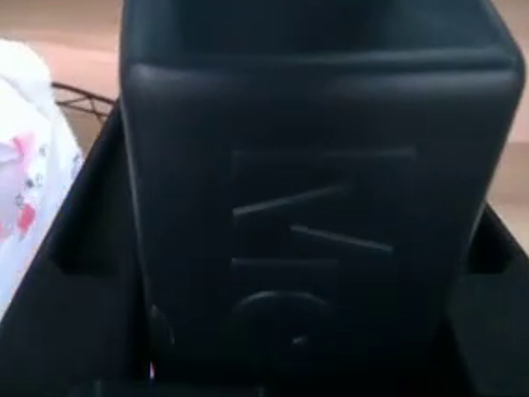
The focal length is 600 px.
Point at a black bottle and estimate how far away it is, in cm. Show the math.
Pixel: (323, 62)
Edge pixels: (121, 83), (522, 83)
Size in the image = 522 - 121 = 401 px
Real size ≈ 3.6 cm
Distance = focal length × real size / size in the image = 600 × 3.6 / 401 = 5.4 cm
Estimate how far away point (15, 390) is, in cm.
6.6
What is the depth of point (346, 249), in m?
0.064
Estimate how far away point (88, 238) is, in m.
0.085
